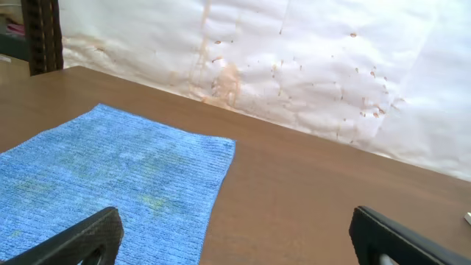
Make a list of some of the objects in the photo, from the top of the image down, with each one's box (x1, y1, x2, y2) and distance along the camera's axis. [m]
1. white plastic sheet: [60, 0, 471, 180]; 0.534 m
2. blue towel: [0, 105, 235, 264]; 0.345 m

